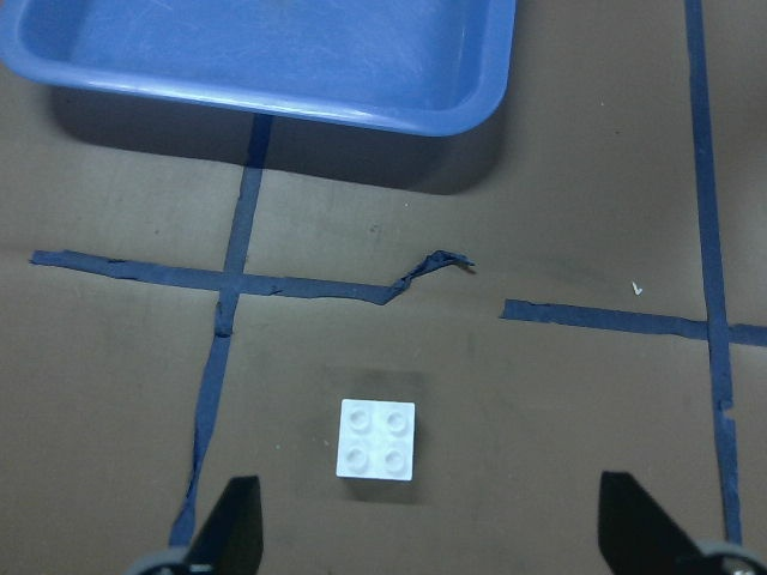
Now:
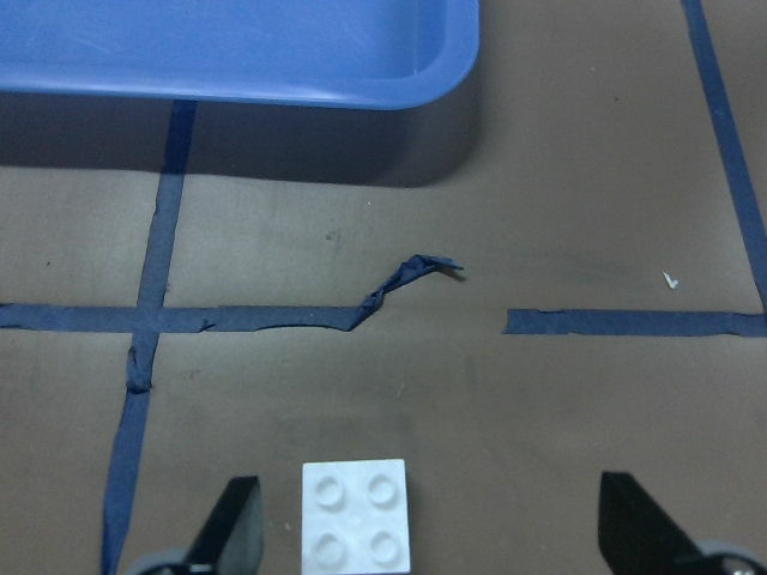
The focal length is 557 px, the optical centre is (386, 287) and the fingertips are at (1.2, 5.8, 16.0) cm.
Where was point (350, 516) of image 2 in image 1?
[372, 438]
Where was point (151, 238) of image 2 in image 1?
[235, 219]
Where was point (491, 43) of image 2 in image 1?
[519, 76]
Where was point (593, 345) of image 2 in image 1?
[568, 333]
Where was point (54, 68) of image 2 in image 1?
[159, 78]
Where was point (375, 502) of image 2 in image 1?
[391, 430]
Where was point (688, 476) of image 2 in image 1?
[625, 438]
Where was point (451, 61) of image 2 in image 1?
[483, 99]
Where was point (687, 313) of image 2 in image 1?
[645, 315]
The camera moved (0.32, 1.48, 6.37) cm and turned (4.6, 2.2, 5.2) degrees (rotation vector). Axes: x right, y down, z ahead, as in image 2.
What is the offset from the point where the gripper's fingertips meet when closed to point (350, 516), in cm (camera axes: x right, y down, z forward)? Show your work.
Same point in image 1: (372, 438)
Lens distortion: small
With the camera's turn undone = (372, 438) rotated by (-4.6, -2.2, -5.2) degrees = (366, 489)
Shift in y = 489 - 516 = -27 px
Pixels from centre = 489 - 287 = 202 px
Depth = (focal length * move down - pixels from centre * move ahead) / shift = (557 * 1.48 - 202 * 6.37) / (-27) = (824.36 - 1286.74) / (-27) = -462.38 / (-27) = 17.1 cm
Right of the camera = (x - centre x) * depth / focal length = (350 - 386) * 17.1 / 557 = -1.1 cm
Down from the camera = (y - centre y) * depth / focal length = (516 - 287) * 17.1 / 557 = 7.0 cm
Offset = (right, down, depth) - fingertips = (-1.1, 7.0, 17.1) - (1.2, 5.8, 16.0) = (-2.3, 1.2, 1.1) cm
Between the fingers? maybe
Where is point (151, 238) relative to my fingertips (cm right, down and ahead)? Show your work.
Same point in image 1: (235, 219)
Lens distortion: small
With the camera's turn undone = (235, 219) rotated by (-4.6, -2.2, -5.2) degrees = (209, 278)
Shift in x = 209 - 151 = 58 px
Pixels from centre = 209 - 386 = -177 px
Depth = (focal length * move right - pixels from centre * move ahead) / shift = (557 * 0.32 - (-177) * 6.37) / 58 = (178.24 - (-1127.49)) / 58 = 1305.73 / 58 = 22.5 cm
Right of the camera = (x - centre x) * depth / focal length = (151 - 386) * 22.5 / 557 = -9.5 cm
Down from the camera = (y - centre y) * depth / focal length = (238 - 287) * 22.5 / 557 = -2.0 cm
Offset = (right, down, depth) - fingertips = (-9.5, -2.0, 22.5) - (1.2, 5.8, 16.0) = (-10.7, -7.8, 6.5) cm
Between the fingers? no
